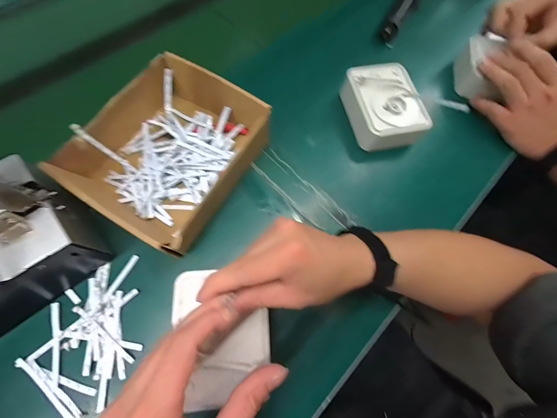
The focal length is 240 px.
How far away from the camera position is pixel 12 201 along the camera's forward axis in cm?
22.1

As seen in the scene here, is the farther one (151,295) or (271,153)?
(271,153)

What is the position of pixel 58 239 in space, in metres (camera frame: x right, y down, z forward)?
(-0.208, 0.028, 0.224)

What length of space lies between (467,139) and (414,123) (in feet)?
0.42

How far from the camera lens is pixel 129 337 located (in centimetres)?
26.9

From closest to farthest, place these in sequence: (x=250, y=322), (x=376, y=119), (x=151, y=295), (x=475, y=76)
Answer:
(x=250, y=322) → (x=151, y=295) → (x=376, y=119) → (x=475, y=76)

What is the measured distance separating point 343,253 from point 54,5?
697 millimetres

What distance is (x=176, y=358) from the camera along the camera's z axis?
14.2 cm

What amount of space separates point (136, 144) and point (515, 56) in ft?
1.91

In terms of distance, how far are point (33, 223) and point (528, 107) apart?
63.7 centimetres

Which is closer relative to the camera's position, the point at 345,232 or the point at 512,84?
the point at 345,232

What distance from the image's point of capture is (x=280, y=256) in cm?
18.4

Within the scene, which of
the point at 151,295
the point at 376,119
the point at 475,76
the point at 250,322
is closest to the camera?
the point at 250,322

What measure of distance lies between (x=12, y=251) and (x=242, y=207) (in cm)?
22.8

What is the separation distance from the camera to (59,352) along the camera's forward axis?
0.26 metres

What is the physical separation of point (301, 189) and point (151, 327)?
254mm

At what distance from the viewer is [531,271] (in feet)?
0.85

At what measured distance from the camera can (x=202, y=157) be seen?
0.33 metres

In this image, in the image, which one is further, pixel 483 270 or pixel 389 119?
pixel 389 119

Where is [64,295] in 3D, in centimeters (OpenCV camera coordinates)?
(-25.1, 10.1, 27.8)

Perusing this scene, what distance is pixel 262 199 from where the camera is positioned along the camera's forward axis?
0.34 meters

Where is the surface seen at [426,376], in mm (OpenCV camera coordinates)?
(240, 272, 387)

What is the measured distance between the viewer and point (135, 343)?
10.51 inches
